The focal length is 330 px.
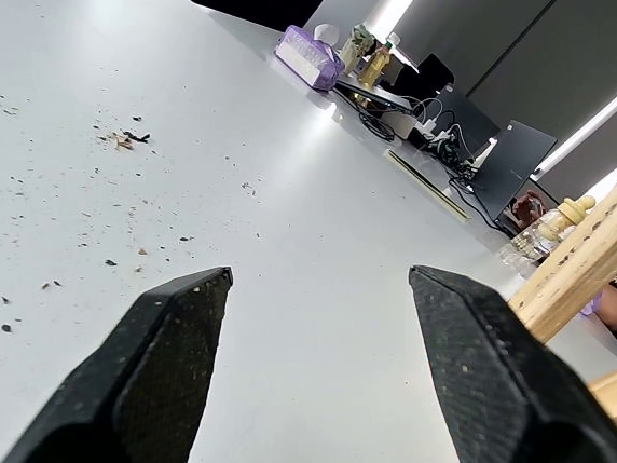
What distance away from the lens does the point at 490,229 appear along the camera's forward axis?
0.759 metres

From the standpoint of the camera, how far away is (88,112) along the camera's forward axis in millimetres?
186

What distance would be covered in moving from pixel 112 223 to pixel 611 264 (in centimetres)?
26.2

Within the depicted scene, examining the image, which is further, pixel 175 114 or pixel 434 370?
pixel 175 114

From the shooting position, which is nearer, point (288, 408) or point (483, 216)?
point (288, 408)

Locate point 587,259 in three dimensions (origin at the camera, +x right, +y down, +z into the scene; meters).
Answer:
(0.166, 0.017, 0.193)

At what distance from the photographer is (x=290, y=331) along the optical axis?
155mm

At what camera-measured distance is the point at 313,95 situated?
59.0 cm

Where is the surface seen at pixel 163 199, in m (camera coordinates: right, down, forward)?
(-0.075, -0.016, 0.171)

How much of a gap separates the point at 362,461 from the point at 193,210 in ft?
0.470

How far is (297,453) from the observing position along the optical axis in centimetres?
11.2

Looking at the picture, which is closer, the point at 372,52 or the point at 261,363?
the point at 261,363

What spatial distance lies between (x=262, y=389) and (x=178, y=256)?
0.070 m

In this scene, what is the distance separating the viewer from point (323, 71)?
609 mm

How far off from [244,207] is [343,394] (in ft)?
0.404

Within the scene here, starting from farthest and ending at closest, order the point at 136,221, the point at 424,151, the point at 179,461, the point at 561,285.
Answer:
the point at 424,151 > the point at 561,285 > the point at 136,221 > the point at 179,461

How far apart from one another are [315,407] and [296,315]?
46 millimetres

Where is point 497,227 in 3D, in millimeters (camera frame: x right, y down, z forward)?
(499, -10, 863)

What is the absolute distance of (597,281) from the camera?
189 millimetres

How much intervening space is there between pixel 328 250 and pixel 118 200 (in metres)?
0.131

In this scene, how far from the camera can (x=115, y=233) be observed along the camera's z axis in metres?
0.139

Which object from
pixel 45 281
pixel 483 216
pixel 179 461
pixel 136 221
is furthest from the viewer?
pixel 483 216

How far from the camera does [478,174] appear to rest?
110.9cm
